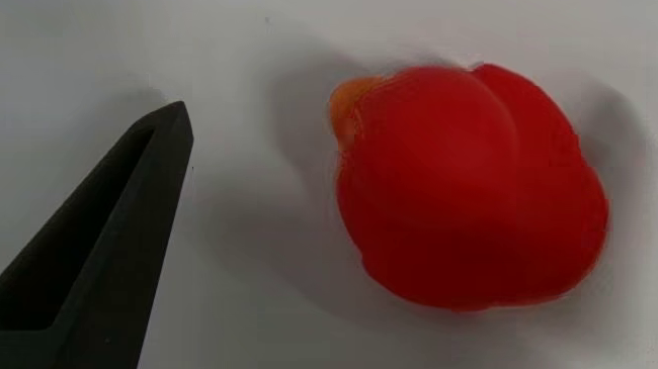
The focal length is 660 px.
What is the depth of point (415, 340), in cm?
13.5
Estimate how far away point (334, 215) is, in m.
0.140
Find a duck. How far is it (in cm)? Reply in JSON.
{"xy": [471, 186], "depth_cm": 10.2}
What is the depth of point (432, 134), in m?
0.101
